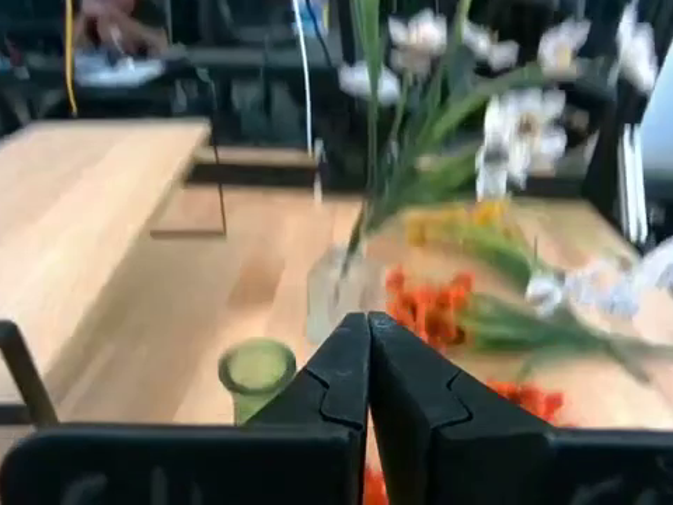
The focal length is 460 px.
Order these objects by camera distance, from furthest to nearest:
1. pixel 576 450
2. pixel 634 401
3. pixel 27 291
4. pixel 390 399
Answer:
pixel 634 401
pixel 27 291
pixel 390 399
pixel 576 450

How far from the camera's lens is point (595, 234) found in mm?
613

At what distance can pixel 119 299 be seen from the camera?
1.492 ft

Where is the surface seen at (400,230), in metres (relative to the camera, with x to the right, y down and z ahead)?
(0.084, -0.029, 0.610)

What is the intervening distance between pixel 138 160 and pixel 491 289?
1.233 ft

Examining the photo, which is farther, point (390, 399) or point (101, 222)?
point (101, 222)

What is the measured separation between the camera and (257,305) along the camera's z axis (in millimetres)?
459

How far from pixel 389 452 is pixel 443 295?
12.87 inches

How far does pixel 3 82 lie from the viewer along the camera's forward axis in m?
1.766

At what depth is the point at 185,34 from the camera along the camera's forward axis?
9.205 ft

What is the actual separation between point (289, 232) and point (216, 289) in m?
0.151

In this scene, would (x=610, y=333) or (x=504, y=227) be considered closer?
(x=610, y=333)

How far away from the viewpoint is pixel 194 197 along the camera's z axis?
678 mm

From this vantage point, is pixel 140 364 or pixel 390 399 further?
pixel 140 364

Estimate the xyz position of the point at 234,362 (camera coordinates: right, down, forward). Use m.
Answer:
(-0.049, 0.053, 0.215)

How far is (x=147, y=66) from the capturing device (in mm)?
1998

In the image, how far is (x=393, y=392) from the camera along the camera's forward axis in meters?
0.078

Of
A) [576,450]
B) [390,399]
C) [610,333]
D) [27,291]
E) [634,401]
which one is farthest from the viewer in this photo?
[610,333]

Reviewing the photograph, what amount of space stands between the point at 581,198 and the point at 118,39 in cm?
259.2

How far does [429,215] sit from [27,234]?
1.588ft

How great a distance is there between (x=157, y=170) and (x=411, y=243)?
32.4 centimetres

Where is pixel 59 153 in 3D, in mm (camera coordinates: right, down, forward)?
(-256, -91, 403)

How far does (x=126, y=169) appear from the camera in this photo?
37.6 centimetres
